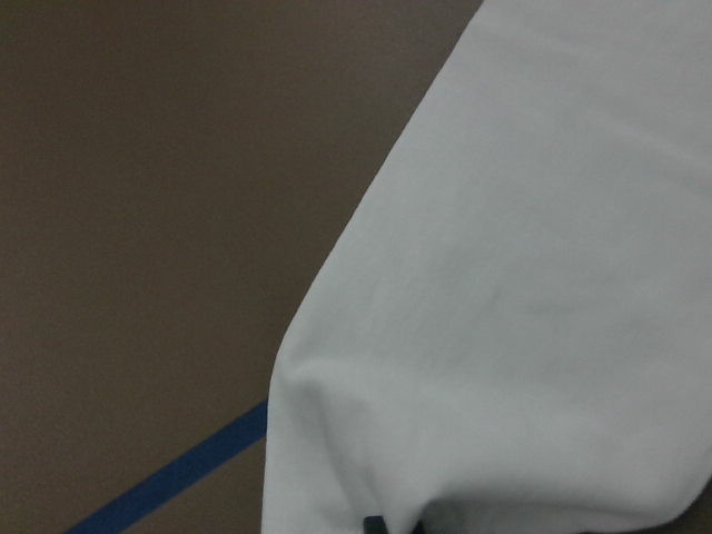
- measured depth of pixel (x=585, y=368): 170 mm
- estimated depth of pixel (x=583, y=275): 182 mm
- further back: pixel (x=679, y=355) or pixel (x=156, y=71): pixel (x=156, y=71)
